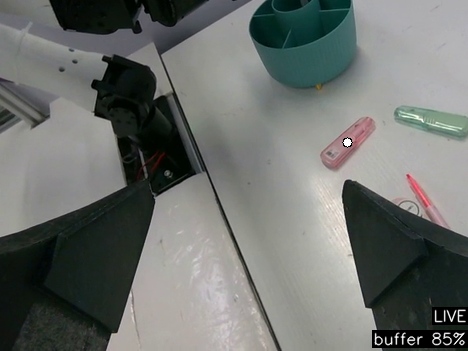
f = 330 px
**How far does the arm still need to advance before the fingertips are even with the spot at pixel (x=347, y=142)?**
19.2 centimeters

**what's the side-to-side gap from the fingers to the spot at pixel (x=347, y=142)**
right 11.6 centimeters

